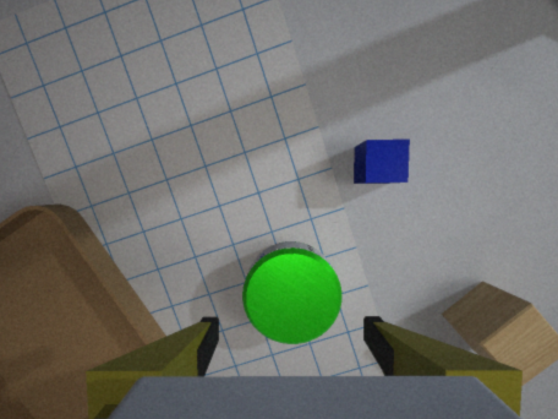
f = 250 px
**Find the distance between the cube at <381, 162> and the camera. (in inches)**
Roughly 7.9 in

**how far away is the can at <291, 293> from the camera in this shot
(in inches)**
Roughly 8.2 in

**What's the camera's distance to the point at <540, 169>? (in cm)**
Roughly 23.4 cm

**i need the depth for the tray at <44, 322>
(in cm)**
Roughly 24.5 cm

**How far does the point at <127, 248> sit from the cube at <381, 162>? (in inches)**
Roughly 9.6 in

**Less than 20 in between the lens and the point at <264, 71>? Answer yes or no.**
Yes

